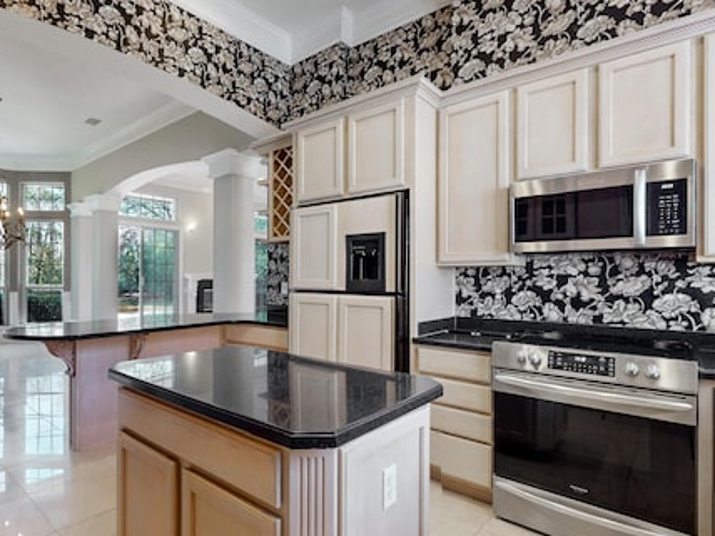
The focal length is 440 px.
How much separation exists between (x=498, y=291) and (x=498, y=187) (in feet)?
2.41

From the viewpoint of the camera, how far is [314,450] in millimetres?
1079

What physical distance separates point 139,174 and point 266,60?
3.16 meters

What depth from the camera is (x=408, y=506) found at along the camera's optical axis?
1.39 m

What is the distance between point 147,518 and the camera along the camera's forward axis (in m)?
1.48

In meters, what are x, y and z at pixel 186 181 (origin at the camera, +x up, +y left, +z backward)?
(1.70, 3.39, -8.31)

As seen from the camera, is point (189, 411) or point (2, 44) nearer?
point (189, 411)

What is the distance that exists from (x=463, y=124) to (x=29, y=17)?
8.70 ft

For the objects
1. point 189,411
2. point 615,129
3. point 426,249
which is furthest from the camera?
point 426,249

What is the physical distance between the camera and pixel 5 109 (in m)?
5.17

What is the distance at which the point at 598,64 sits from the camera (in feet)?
8.39

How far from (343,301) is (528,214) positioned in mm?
1291

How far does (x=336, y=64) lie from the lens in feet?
12.5

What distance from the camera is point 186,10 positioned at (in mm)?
3112

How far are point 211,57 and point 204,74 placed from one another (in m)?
0.17

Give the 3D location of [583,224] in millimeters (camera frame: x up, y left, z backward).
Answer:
(242, -1251, -2624)

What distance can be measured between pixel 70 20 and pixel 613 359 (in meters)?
3.46

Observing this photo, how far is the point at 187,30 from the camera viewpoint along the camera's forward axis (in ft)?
10.3

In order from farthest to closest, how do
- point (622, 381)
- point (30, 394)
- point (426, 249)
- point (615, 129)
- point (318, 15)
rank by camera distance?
point (30, 394), point (318, 15), point (426, 249), point (615, 129), point (622, 381)

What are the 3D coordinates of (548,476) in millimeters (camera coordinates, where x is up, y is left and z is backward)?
(-1055, -947, -2311)

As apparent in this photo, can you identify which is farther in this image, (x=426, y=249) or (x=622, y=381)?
(x=426, y=249)

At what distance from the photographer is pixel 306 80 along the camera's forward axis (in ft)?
13.0

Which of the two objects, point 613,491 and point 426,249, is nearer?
point 613,491
